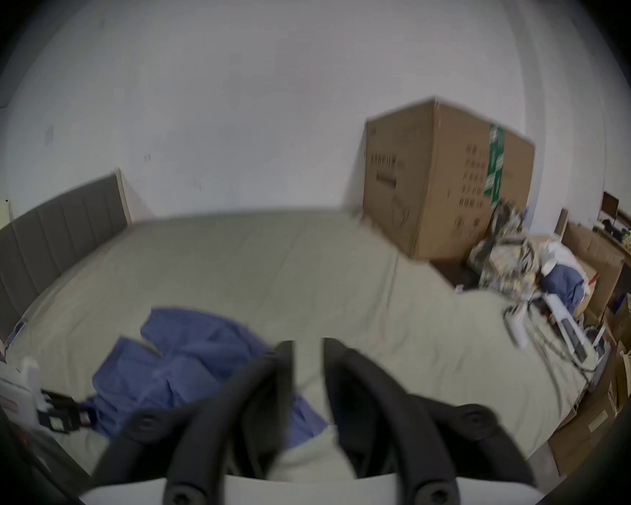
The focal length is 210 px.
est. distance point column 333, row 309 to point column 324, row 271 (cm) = 14.9
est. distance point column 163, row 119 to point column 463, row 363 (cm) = 154.6
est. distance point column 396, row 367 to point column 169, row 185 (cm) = 133.0
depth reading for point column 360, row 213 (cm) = 101.9
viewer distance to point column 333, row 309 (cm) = 42.2
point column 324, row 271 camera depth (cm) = 55.3
